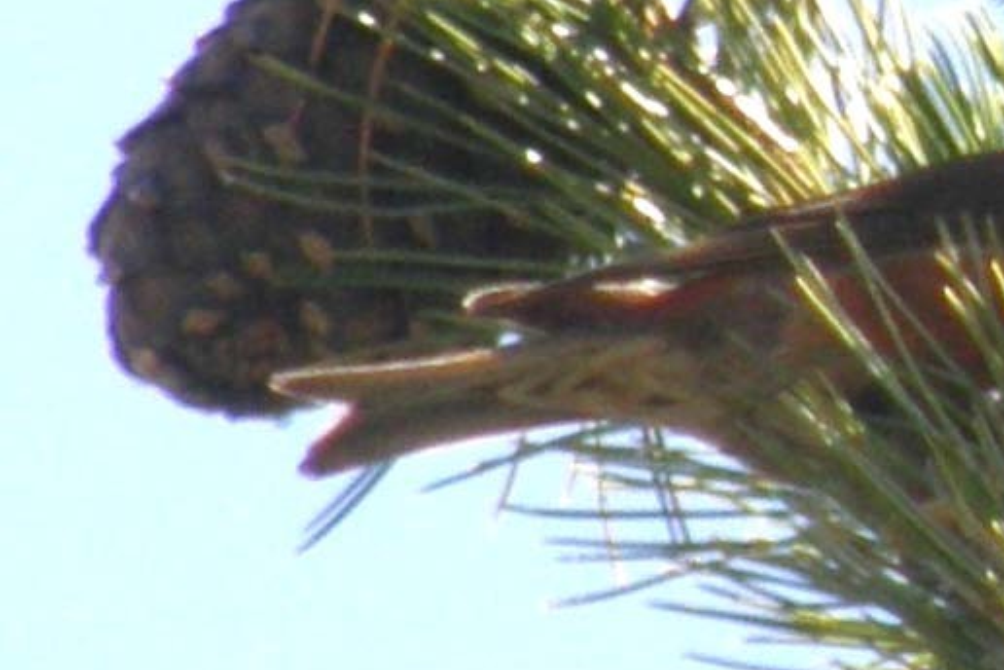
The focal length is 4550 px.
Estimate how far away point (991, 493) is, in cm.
46.2
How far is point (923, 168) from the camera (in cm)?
58.5
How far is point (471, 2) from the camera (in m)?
0.562
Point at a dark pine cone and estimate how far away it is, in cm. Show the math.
Pixel: (298, 199)
Opposite edges: (115, 351), (458, 71)
Span in pixels = sqrt((458 - 115)**2 + (351 - 71)**2) = 443 px
Real span ~ 5.6 cm
Depth = focal length * real span / span in pixels = 4550 * 5.6 / 443 = 57.5 cm
